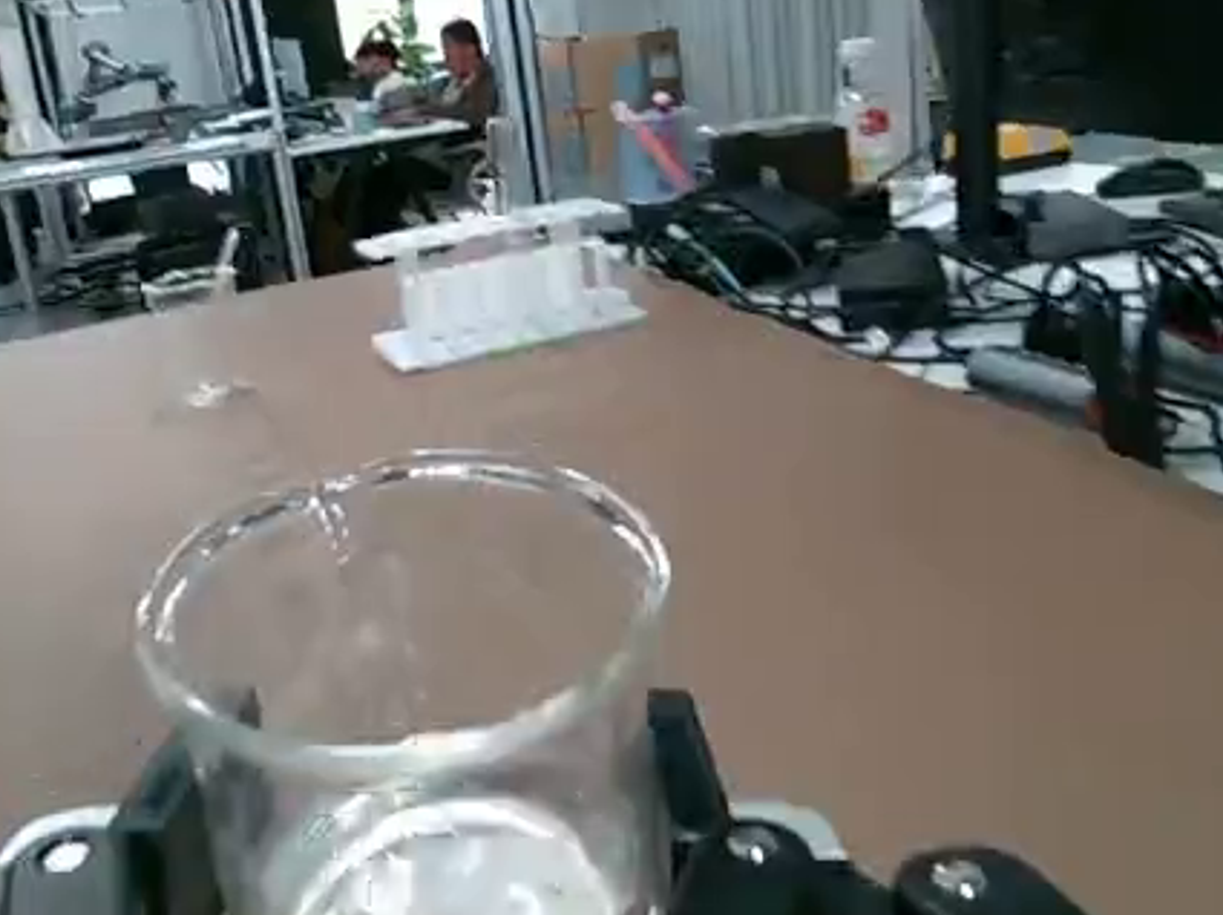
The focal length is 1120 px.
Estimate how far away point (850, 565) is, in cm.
49.4
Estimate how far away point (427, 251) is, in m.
0.94
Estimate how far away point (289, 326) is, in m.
1.10
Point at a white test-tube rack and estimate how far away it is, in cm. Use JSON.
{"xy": [525, 294], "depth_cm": 93.7}
